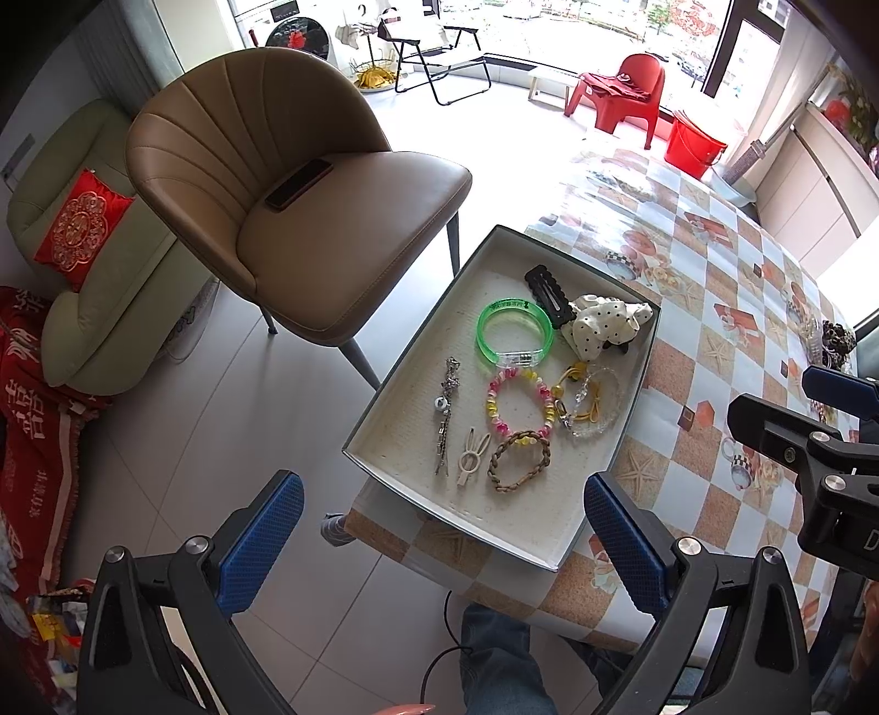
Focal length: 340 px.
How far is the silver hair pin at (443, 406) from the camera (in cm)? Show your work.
Real span ≈ 9.3 cm
Edge pixels: (436, 452), (452, 357)
Span in pixels = √((452 − 436)² + (452 − 357)²) = 96 px
Depth = focal length × real span / span in pixels = 340 × 9.3 / 96 = 32.9 cm
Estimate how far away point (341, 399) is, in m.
0.95
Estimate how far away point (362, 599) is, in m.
0.76
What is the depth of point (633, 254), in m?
0.39
